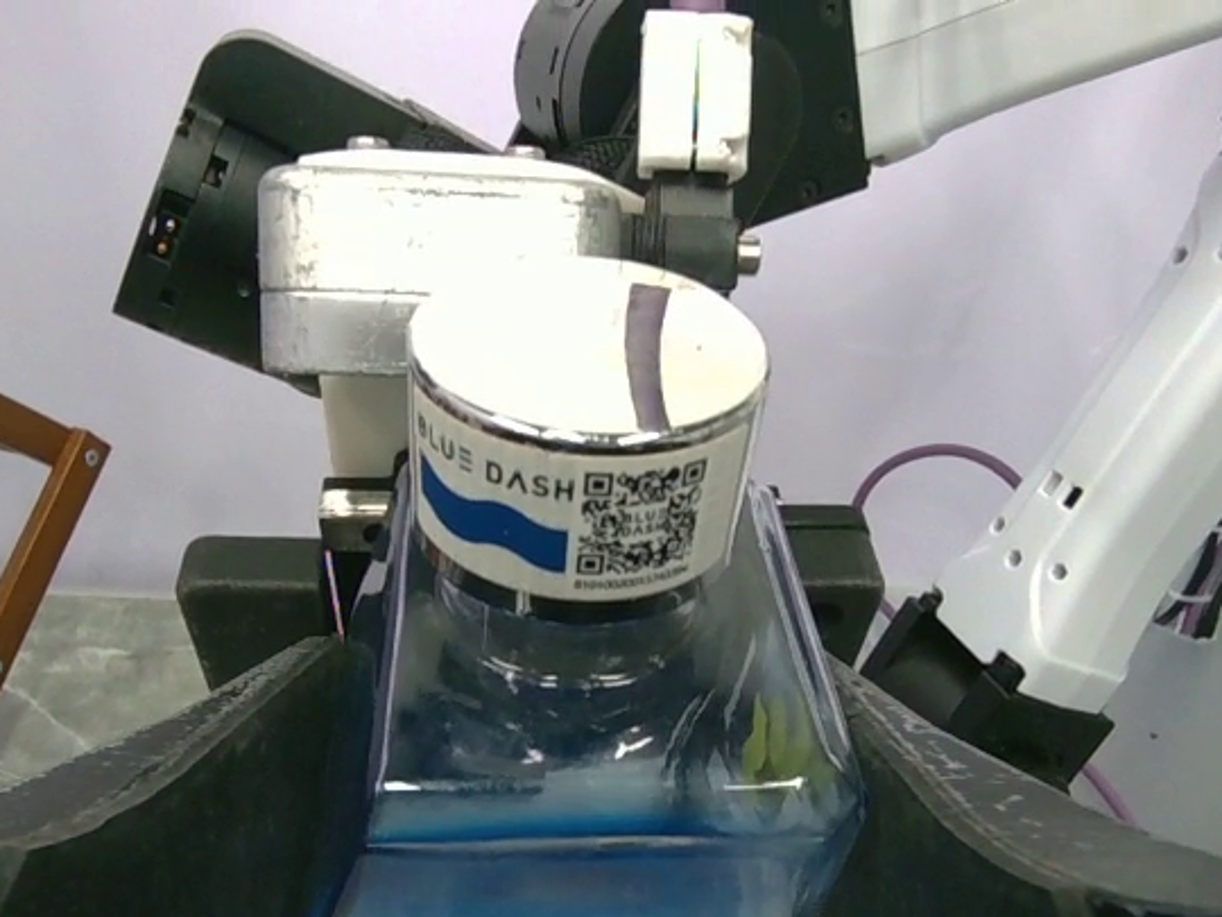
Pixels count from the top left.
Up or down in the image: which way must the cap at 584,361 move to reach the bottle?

down

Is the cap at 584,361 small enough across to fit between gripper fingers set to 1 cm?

nope

